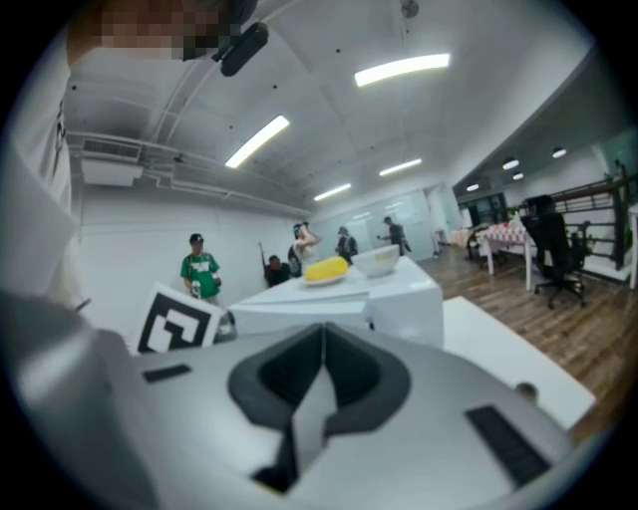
> Distance of the surface at (328, 299) relative to the surface at (329, 231)? (Unit: m)
5.43 m
> Can you tell how far the surface at (333, 134) is from the camera? (Unit: m)
3.05 m
> Give me the range from the camera to the surface at (244, 192). (Unit: m)
3.26 m
> What distance is the surface at (328, 299) from the camera at? (Unit: m)
0.26 m
> I need to know: is the surface at (301, 214) over 2.4 m from the camera?
yes
> I'd like to know which is nearer the camera: the surface at (329, 231) or the surface at (229, 185).
the surface at (229, 185)
> How far does the surface at (301, 214) sit from the surface at (229, 185)? (Unit: m)
3.05 m
